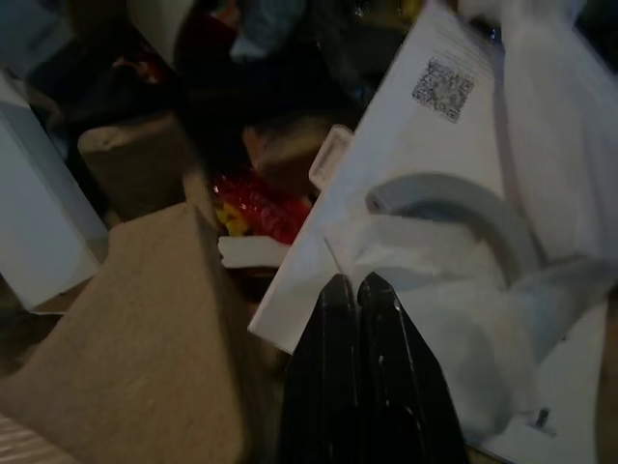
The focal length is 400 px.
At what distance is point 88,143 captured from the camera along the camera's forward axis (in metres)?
0.17

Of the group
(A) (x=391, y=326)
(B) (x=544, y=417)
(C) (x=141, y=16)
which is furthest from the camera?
(C) (x=141, y=16)

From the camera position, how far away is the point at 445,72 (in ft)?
0.50

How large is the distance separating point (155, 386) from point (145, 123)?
10.9 cm

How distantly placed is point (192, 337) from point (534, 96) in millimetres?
132

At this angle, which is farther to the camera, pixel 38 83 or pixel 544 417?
pixel 38 83

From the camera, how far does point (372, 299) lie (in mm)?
94

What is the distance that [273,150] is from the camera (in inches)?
6.90

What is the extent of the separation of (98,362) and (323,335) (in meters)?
0.08

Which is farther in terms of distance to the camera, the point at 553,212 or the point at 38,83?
the point at 38,83

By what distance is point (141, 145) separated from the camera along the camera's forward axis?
0.17 m

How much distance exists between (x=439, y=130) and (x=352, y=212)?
0.05 meters

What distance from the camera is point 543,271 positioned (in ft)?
0.39

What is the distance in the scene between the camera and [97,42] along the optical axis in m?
0.16

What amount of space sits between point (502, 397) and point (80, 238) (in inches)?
6.00

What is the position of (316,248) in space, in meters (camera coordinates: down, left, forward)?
(0.005, -0.001, 0.119)

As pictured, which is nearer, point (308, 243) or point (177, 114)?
point (308, 243)

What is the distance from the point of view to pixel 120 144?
0.17 metres

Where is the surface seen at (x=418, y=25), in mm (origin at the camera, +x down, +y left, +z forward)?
(-81, -42, 153)

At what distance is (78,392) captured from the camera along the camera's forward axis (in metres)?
0.12

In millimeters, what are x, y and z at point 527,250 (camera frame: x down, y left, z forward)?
(6, -66, 119)

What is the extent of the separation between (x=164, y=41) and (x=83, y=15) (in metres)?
0.03

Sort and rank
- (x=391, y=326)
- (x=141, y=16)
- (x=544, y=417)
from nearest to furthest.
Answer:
(x=391, y=326) → (x=544, y=417) → (x=141, y=16)
